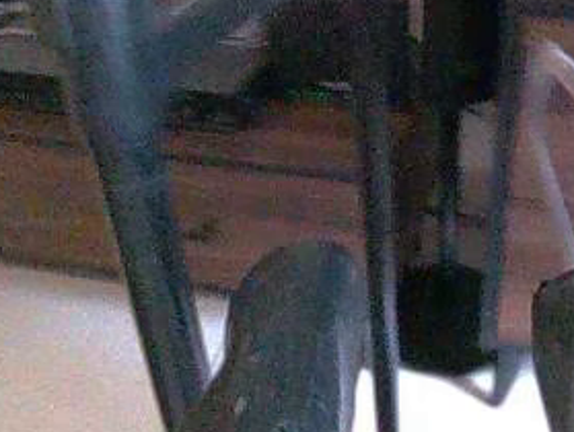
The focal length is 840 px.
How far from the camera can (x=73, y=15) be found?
0.241m

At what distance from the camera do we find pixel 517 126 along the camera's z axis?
0.760 metres

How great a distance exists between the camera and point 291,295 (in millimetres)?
86

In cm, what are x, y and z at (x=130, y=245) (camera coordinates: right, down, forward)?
(-5.5, 1.1, 30.0)

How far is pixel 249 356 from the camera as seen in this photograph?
0.249 feet

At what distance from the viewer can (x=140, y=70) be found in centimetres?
26.6

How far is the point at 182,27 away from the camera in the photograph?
0.291m

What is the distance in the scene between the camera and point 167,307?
0.321 meters

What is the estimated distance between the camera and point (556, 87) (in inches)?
28.75

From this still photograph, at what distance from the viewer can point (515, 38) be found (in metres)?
0.722

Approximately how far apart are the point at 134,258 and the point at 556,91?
0.538m

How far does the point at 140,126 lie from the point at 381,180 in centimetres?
33.7

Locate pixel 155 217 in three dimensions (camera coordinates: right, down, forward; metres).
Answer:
(-0.046, 0.000, 0.297)

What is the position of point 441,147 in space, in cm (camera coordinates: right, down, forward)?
(18.2, -8.1, 96.4)
